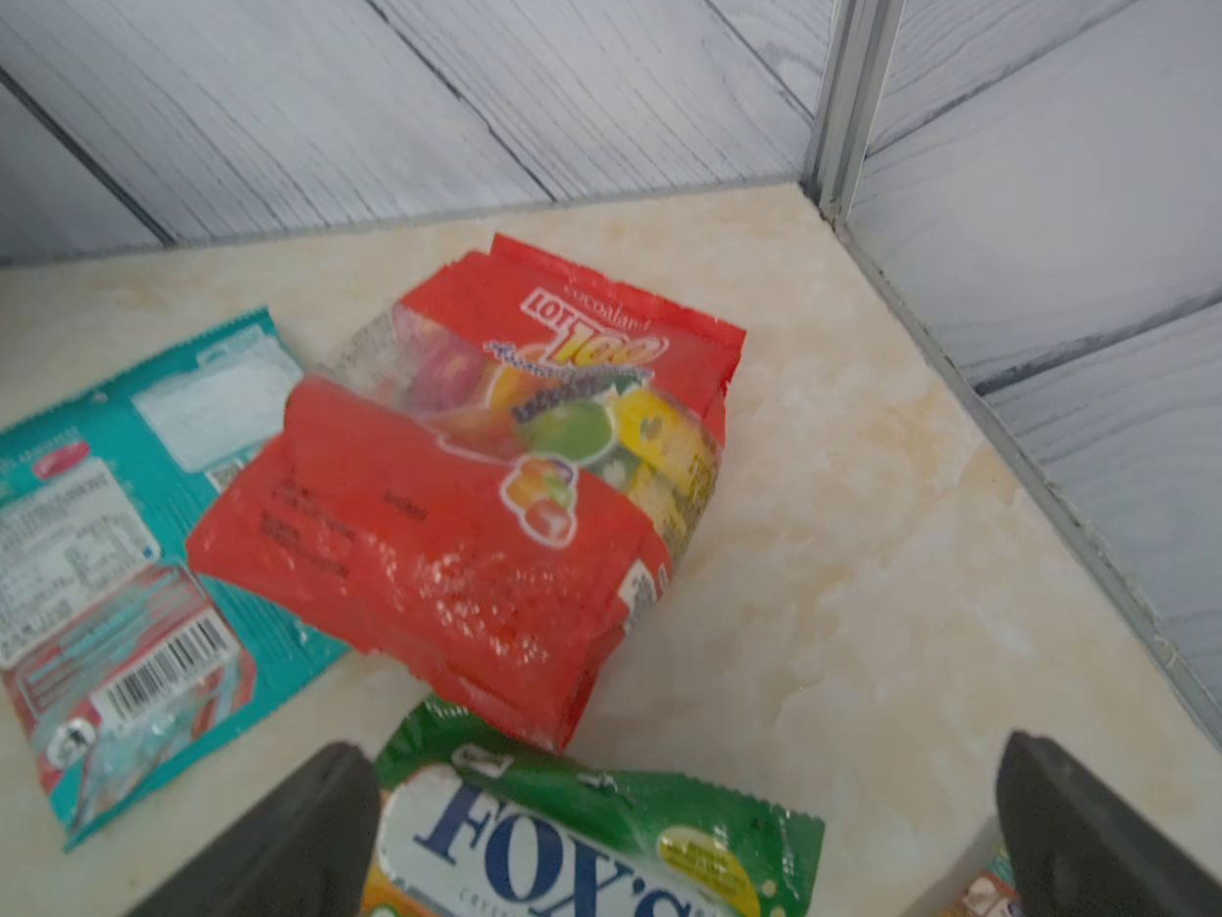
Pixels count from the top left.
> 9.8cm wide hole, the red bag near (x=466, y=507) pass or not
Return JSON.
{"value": false}
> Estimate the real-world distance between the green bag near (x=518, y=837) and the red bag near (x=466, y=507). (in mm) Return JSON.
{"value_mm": 86}
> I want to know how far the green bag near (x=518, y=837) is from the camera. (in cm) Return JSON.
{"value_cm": 18.1}
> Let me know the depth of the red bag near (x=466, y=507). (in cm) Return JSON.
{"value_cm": 19.4}
